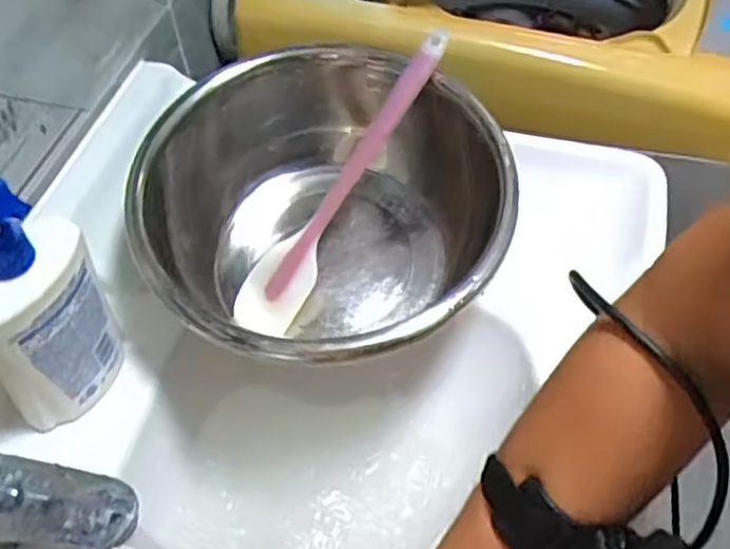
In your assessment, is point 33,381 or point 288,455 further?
point 288,455

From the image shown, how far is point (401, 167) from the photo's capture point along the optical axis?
2.013ft

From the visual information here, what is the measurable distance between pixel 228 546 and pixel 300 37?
1.575ft

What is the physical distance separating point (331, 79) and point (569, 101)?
0.24 metres

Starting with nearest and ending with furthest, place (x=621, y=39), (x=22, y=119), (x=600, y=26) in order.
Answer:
(x=22, y=119) < (x=621, y=39) < (x=600, y=26)

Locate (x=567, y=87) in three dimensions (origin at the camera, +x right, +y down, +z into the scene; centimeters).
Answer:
(18.4, -17.1, 65.3)

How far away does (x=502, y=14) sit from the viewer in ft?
3.74

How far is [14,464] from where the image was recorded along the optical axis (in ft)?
1.42

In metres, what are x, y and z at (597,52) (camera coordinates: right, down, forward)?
(0.213, -0.203, 0.655)

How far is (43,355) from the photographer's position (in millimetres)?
444

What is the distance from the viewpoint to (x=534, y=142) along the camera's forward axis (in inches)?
23.94

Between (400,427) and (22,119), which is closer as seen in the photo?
(22,119)

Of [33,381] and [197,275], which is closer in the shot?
[33,381]

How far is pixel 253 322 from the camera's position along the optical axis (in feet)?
1.86

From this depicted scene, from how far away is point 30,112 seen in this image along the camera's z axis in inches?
21.03

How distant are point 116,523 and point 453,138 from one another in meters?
0.38

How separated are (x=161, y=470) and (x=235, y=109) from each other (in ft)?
0.94

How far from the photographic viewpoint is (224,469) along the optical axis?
57.6 centimetres

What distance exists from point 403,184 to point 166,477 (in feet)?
1.02

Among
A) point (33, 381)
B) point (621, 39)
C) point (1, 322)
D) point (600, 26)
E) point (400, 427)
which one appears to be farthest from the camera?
point (600, 26)

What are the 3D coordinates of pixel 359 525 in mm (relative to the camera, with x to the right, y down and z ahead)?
(-4, 191, 546)

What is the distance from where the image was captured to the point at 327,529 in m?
0.54

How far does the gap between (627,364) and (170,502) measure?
1.226 feet
